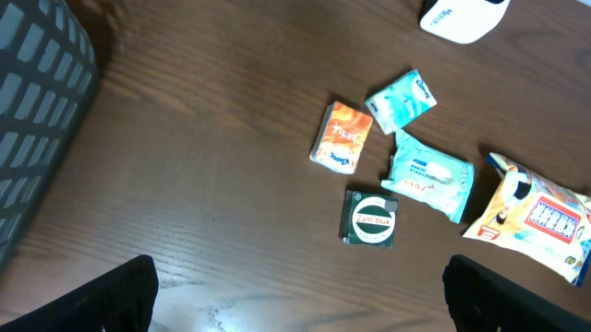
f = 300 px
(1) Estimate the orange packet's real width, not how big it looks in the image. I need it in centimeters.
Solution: ~5.5 cm
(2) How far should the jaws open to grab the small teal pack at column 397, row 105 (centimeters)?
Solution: ~5.1 cm
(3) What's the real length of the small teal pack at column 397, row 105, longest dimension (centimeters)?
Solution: ~7.6 cm
